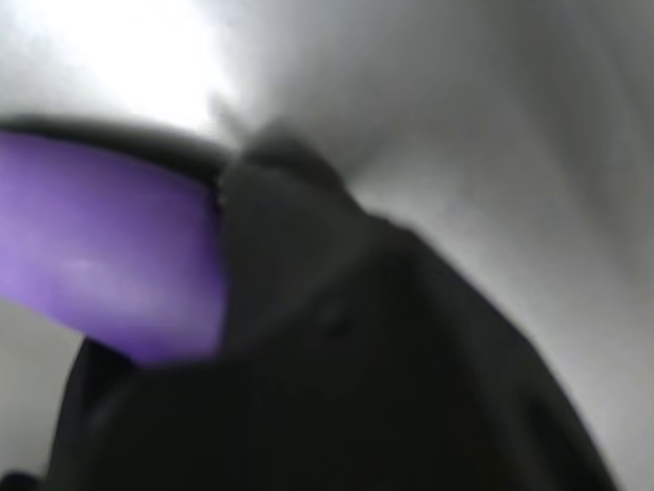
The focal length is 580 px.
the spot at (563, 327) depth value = 144 mm
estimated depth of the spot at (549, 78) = 113 mm
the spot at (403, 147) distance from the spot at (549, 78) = 37 mm
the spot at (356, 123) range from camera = 116 mm
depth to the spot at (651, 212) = 129 mm
